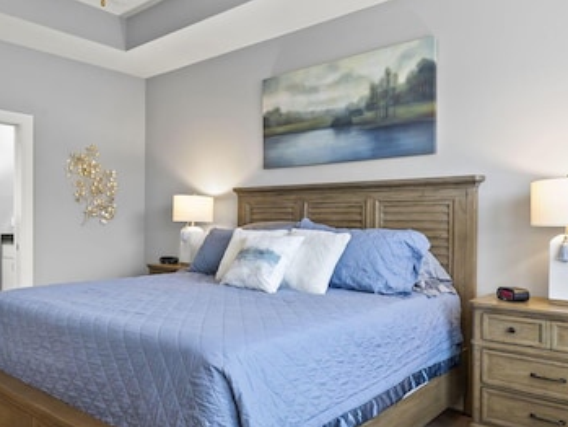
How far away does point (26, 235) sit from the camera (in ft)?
14.2

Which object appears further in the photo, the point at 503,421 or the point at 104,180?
the point at 104,180

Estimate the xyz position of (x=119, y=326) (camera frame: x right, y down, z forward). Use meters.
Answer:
(-0.60, 0.41, 1.78)

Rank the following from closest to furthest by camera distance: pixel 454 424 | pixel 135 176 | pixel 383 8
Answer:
pixel 454 424, pixel 383 8, pixel 135 176

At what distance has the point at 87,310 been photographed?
80.5 inches

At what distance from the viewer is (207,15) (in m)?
3.72

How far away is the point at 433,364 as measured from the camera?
253 centimetres

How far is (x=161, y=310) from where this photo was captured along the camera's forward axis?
6.75 feet

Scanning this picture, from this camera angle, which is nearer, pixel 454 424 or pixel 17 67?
pixel 454 424

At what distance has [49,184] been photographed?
4496 mm

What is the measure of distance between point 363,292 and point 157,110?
336cm

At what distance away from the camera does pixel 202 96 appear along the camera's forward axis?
463 centimetres

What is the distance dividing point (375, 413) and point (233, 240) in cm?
155

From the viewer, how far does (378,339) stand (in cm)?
209

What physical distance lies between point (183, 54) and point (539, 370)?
12.3 ft

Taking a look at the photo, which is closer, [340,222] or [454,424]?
[454,424]

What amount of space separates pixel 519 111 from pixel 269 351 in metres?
2.14

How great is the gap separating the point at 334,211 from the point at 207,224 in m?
1.53

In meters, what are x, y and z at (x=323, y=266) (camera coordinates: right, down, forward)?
(0.22, 0.30, 2.70)

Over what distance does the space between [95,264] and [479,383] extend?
3.70m

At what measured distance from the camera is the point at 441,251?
3038 millimetres

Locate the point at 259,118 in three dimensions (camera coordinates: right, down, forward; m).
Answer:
(-0.21, -0.80, 4.16)

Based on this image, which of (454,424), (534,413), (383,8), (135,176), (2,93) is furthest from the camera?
(135,176)
